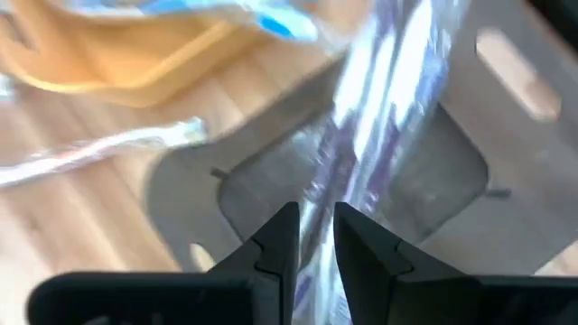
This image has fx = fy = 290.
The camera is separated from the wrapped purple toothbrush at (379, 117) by 15.6 cm.
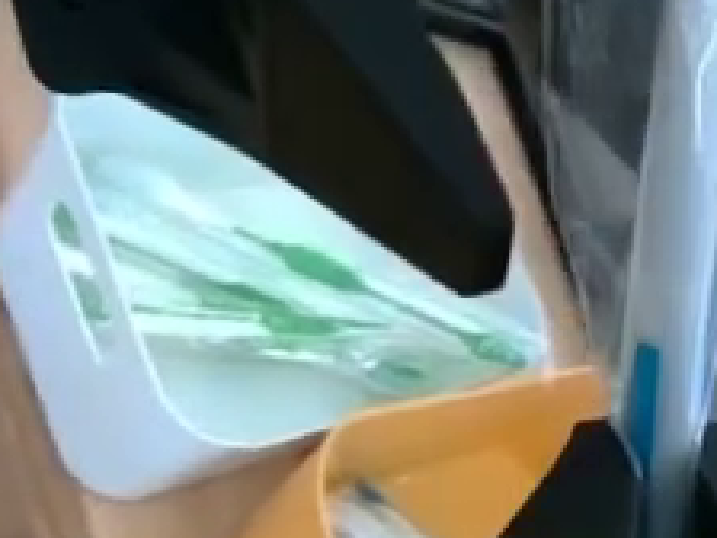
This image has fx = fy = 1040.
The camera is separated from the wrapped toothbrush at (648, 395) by 9.3 cm.
